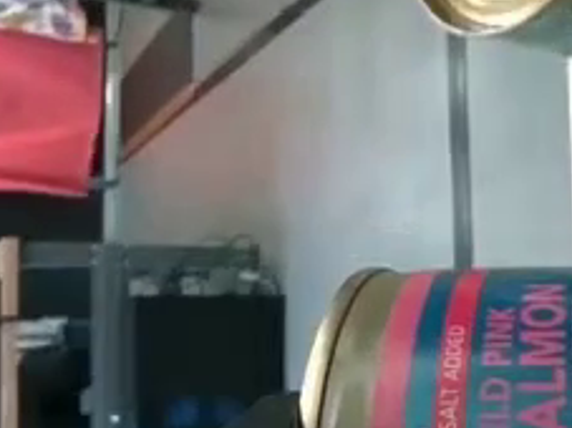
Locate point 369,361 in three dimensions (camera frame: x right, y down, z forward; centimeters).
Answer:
(1.0, 1.7, 9.3)

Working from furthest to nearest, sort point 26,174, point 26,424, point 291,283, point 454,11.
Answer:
point 26,174, point 26,424, point 291,283, point 454,11

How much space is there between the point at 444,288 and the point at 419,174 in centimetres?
188.0

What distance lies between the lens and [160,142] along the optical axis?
4.040 metres

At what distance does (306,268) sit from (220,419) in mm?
563

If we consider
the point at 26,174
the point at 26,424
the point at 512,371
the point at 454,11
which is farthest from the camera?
the point at 26,174

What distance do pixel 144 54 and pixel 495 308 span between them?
4.329m

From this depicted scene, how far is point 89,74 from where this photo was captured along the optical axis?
4.436 meters

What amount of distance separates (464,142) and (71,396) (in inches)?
74.06

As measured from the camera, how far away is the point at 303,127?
2562mm

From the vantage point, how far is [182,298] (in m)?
2.648

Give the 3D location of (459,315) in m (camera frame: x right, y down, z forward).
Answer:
(0.021, 0.012, 0.095)

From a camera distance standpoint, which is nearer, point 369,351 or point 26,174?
point 369,351

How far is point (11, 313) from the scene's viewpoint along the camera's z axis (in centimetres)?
275.0

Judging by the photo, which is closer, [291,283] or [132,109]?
[291,283]

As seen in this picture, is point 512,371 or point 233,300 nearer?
point 512,371

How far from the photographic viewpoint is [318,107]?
8.104 ft

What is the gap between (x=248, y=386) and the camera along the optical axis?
2.630 meters

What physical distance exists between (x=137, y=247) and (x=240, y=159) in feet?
1.667

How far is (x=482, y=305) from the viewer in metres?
0.096

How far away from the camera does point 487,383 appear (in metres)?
0.087

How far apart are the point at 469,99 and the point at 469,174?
165 millimetres

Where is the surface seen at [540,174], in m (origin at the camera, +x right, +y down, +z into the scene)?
(0.496, -0.077, 1.554)
